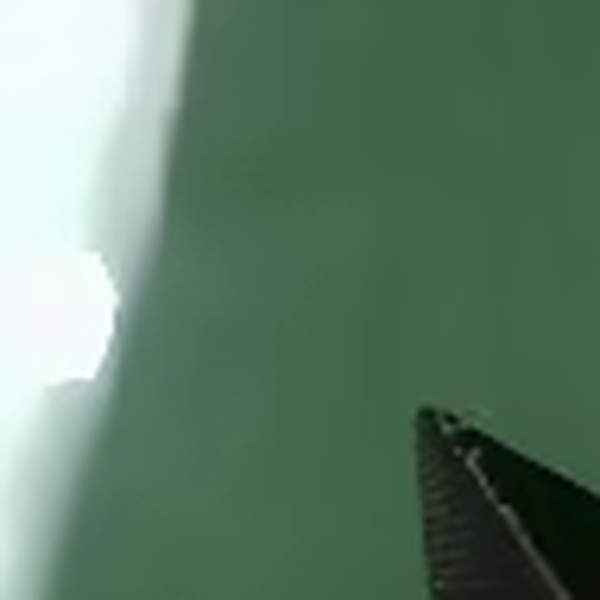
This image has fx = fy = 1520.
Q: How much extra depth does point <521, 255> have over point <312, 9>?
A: About 6.9 centimeters further away.
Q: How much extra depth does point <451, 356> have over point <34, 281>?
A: About 7.5 centimeters further away.
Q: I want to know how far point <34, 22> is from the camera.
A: The camera is 24.6 centimeters from point <34, 22>.
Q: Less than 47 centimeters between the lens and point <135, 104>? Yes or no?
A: yes
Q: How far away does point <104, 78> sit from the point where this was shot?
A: Approximately 25.9 centimeters.
